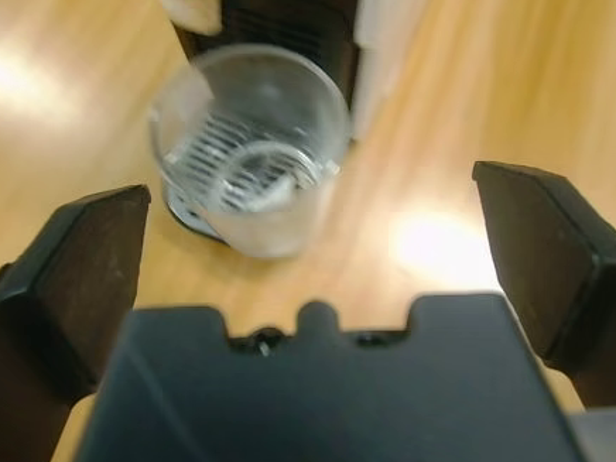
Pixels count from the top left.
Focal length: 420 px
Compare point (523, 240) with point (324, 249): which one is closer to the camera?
point (523, 240)
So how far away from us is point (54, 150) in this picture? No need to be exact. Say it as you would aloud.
twenty-seven centimetres
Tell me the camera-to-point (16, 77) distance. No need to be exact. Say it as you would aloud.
twenty-nine centimetres
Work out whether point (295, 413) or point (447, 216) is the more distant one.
point (447, 216)
